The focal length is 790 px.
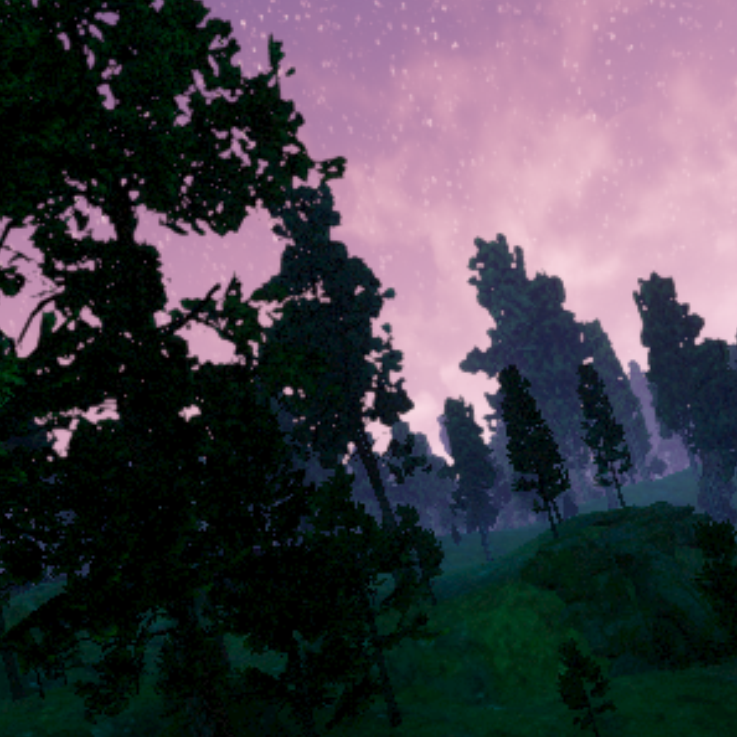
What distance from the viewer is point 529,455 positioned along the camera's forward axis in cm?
6827

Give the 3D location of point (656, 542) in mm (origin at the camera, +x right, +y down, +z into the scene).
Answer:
(26775, 16128, 68614)

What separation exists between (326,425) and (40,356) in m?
42.1

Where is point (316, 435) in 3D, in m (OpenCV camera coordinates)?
(-4.26, 6.80, 76.85)

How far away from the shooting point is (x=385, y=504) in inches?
3021

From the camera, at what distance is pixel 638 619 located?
5449cm

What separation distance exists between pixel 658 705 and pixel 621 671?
7.86 metres

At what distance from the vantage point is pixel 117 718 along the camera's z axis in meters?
50.5

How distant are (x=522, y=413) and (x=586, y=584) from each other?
18077mm

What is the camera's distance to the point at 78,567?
3648 cm

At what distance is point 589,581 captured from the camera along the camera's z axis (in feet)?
188

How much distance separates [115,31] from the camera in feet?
148

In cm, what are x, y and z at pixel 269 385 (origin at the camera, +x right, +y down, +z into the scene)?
(-551, 144, 5043)

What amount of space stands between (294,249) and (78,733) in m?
50.0

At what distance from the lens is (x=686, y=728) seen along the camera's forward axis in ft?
136

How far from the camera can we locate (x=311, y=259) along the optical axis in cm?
8272

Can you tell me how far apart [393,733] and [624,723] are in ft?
46.8
